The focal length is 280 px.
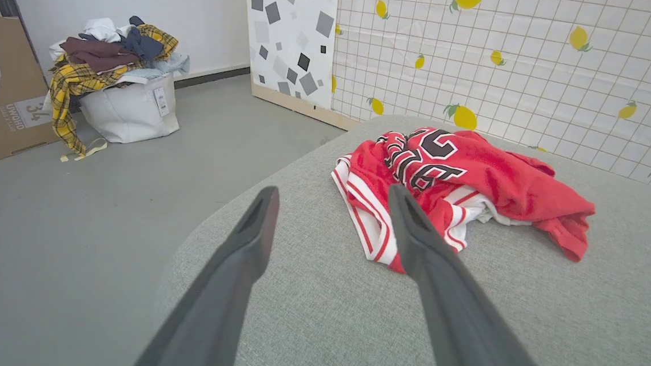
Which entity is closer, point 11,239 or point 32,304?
point 32,304

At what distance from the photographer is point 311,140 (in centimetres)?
119.4

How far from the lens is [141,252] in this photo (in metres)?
0.70

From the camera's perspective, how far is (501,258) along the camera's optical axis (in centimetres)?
24.9

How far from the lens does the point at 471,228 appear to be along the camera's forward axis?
0.28 meters

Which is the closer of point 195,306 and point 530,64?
point 195,306

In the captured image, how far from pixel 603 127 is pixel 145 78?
4.829 ft

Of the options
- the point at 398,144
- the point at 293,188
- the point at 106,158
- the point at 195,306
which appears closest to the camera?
the point at 195,306

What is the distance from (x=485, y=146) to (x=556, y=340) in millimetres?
169

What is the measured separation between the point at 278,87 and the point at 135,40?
631 mm

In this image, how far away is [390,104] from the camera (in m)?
1.09

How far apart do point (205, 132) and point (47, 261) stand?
72.1cm

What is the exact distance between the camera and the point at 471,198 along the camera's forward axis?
0.27 metres

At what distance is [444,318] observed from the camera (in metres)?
0.06

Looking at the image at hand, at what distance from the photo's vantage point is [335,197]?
1.058ft

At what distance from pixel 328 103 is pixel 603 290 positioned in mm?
1155

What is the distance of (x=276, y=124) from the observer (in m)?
1.31

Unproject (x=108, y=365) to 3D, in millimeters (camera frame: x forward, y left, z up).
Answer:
(496, 401, -338)

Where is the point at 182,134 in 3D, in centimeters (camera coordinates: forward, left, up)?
(119.8, 62.5, 21.4)

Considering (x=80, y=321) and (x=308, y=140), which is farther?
(x=308, y=140)

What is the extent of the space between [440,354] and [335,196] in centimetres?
26.3

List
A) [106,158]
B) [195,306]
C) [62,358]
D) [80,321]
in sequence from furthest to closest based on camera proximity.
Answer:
[106,158] → [80,321] → [62,358] → [195,306]

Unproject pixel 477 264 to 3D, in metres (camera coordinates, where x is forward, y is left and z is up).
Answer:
(0.244, -0.133, -0.071)
